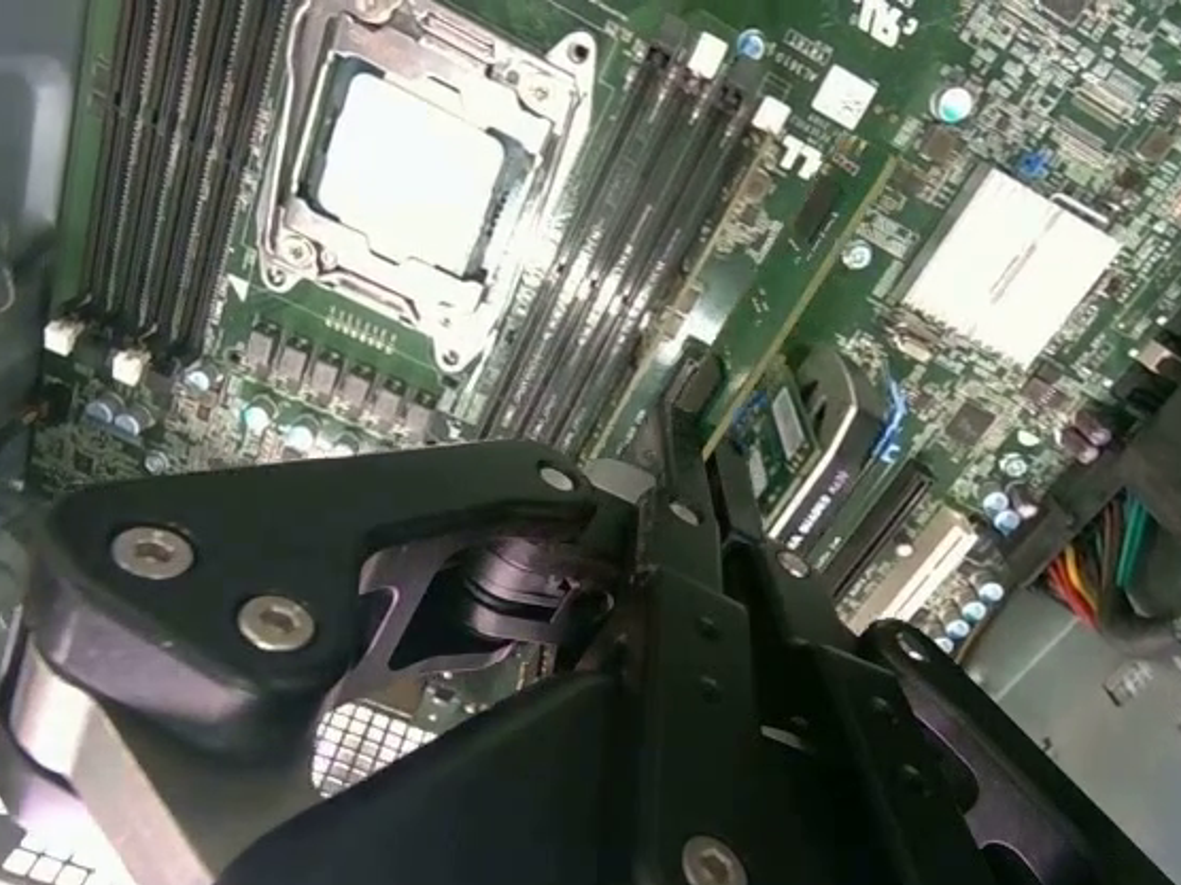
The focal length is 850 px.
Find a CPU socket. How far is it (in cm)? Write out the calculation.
Location: (408, 160)
Edge pixels: (268, 152), (553, 209)
Span in the image = sqrt((553 - 268)^2 + (209 - 152)^2) = 291 px
Physical span: about 8.0 cm
Distance from the camera = focal length * physical span / span in the image = 850 * 8.0 / 291 = 23.4 cm
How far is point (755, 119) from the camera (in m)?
0.20
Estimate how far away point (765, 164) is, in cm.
22.8
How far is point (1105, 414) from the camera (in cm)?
26.0
